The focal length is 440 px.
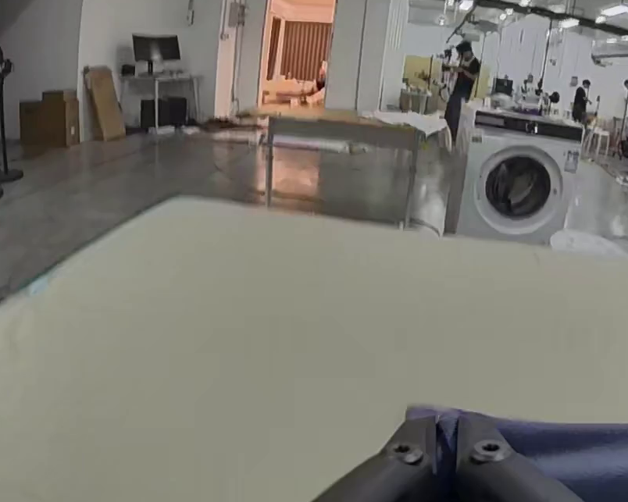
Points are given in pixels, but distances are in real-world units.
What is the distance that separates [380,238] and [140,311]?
578 millimetres

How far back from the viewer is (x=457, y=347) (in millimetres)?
641

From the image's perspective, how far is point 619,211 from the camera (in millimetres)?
3493

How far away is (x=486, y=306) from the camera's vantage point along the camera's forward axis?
757 millimetres

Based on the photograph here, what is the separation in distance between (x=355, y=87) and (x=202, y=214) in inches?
244.33

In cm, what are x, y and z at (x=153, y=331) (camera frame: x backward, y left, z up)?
(-65.9, 25.0, -12.1)

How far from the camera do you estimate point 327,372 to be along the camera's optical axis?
1.940 feet

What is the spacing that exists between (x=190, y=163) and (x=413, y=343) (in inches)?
157.95

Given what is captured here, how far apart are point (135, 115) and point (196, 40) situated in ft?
4.864

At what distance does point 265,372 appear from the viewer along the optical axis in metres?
0.591

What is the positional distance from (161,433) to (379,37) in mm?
6983

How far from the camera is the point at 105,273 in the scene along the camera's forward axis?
0.811m

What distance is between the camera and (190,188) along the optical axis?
136.46 inches

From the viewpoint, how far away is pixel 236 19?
6.414 m

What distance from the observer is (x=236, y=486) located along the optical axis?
0.415 m

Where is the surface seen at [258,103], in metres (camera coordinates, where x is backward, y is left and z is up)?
(-7.138, 0.993, 2.397)

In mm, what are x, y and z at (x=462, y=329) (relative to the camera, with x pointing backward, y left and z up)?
(-687, -238, -130)

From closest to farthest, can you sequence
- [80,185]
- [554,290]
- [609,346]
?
[609,346], [554,290], [80,185]

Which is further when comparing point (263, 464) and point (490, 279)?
point (490, 279)

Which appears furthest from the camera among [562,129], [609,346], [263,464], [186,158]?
[186,158]

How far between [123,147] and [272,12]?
3.645 m

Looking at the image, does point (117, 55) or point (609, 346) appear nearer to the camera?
point (609, 346)

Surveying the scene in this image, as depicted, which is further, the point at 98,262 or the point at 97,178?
the point at 97,178
